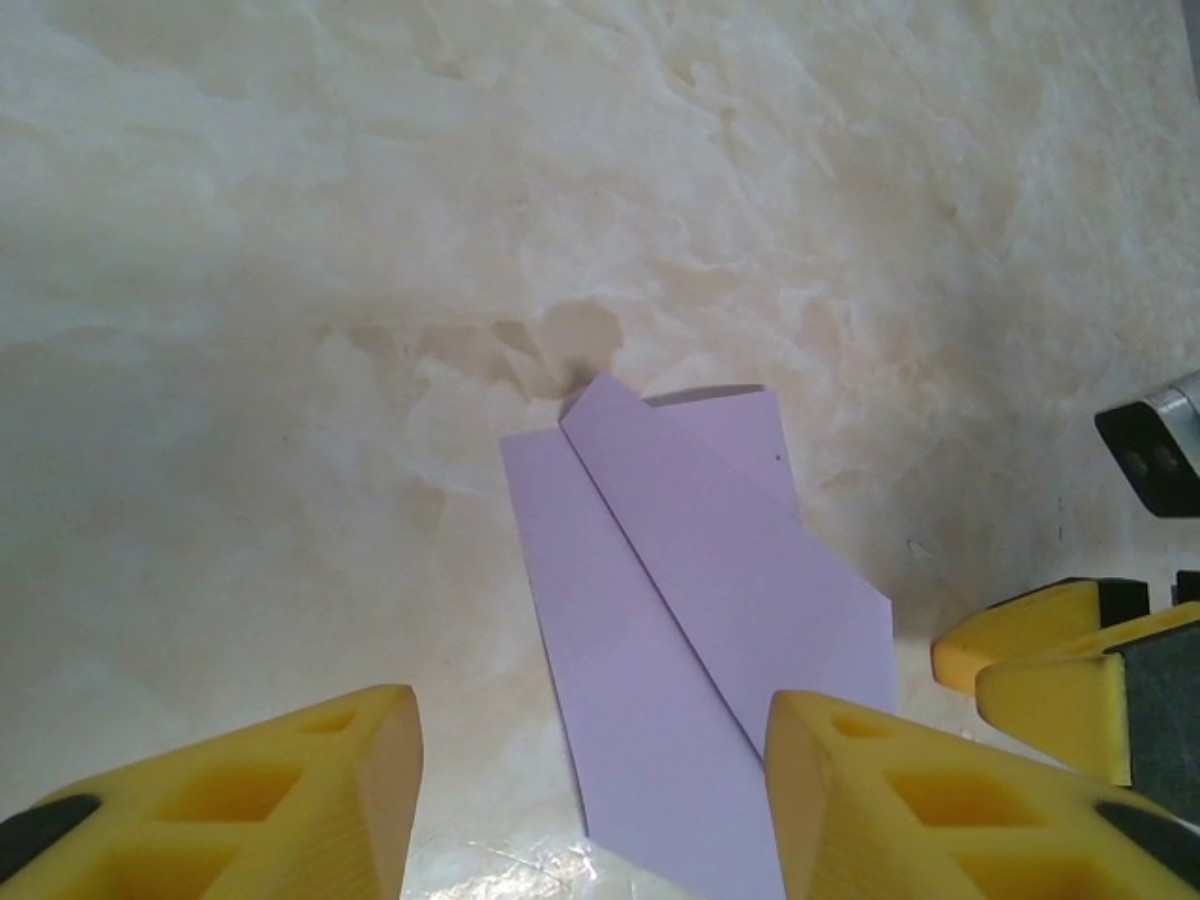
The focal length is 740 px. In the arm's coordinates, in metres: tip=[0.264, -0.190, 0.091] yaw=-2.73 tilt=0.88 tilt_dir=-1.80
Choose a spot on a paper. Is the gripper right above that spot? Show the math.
Paper: pixel (777, 617)
Where the gripper would land: (376, 679)
Error right in the image ~ 0.100 m
Error up in the image ~ 0.013 m
Image right, in the arm's axes = (cos(yaw), sin(yaw)) = (cos(-2.73), sin(-2.73)) = (-0.916, -0.400)
Image up, in the arm's axes = (-sin(yaw), cos(yaw)) = (0.400, -0.916)
Move = error right * image right + error up * image up = 0.100 * (-0.916, -0.400) + 0.013 * (0.400, -0.916) = (-0.086, -0.052) m
Goal = tip + move = (0.264, -0.190) + (-0.086, -0.052) = (0.178, -0.242) m
Length of the move = sqrt((-0.086)**2 + (-0.052)**2) = 0.100 m
Lined up (within 0.02 m)? 0.100 >= 0.02, so no
